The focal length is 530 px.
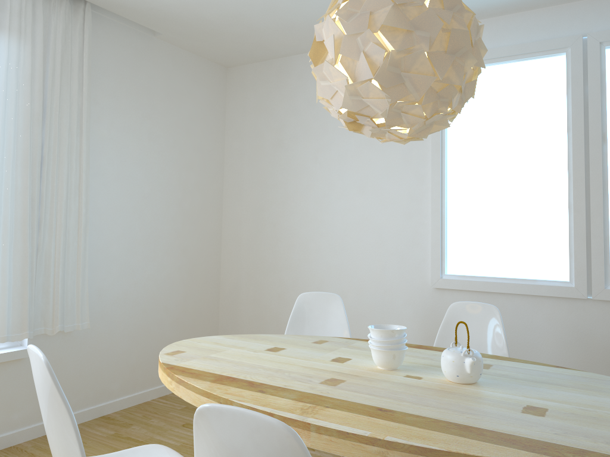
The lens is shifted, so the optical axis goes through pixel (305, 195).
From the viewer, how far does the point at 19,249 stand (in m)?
2.96

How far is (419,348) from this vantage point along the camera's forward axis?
2426 millimetres

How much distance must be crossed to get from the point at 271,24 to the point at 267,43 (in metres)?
0.37

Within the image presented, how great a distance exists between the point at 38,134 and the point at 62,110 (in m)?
0.25

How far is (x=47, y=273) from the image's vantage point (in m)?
3.13

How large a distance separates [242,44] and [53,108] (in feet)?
5.01

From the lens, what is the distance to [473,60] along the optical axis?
175cm

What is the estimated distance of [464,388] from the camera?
5.91 ft

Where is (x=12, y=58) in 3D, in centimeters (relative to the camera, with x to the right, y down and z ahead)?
(-166, -77, 298)

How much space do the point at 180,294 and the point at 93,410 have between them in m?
1.02

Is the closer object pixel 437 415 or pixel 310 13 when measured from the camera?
pixel 437 415

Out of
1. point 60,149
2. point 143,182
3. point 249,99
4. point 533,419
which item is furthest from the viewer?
point 249,99

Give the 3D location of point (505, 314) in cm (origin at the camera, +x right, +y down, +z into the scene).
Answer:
(126, 75, 332)

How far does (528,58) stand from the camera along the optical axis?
3338 mm

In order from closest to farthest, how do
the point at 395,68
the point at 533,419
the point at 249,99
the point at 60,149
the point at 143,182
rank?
the point at 533,419 < the point at 395,68 < the point at 60,149 < the point at 143,182 < the point at 249,99

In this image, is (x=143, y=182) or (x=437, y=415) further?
(x=143, y=182)

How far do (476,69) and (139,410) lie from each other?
10.3 ft

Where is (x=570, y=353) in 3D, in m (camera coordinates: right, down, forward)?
(1.57, 0.93, 3.12)

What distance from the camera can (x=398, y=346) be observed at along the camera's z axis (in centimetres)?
200

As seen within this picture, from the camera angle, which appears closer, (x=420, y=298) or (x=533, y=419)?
(x=533, y=419)

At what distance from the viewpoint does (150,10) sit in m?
3.50

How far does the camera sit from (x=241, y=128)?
4.56 meters

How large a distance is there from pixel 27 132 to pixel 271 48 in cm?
193
